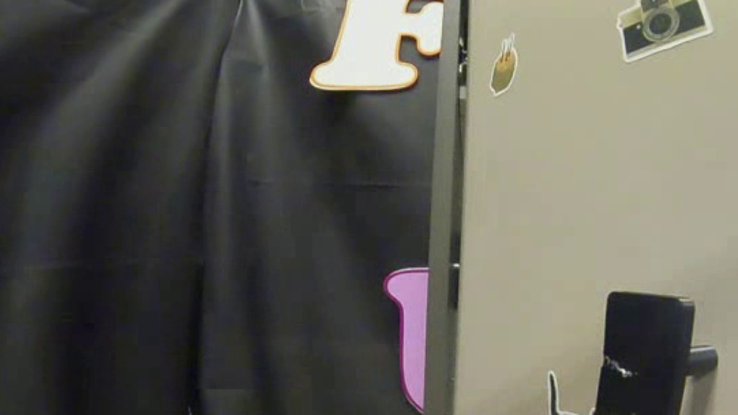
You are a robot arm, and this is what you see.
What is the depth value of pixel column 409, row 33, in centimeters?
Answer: 73.0 centimeters
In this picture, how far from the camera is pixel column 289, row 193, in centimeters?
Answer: 72.4 centimeters
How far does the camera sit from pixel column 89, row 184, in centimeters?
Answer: 48.5 centimeters
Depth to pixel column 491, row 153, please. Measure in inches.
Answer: 11.1 inches
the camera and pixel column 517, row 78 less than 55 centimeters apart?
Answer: yes
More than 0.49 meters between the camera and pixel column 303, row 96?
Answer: yes
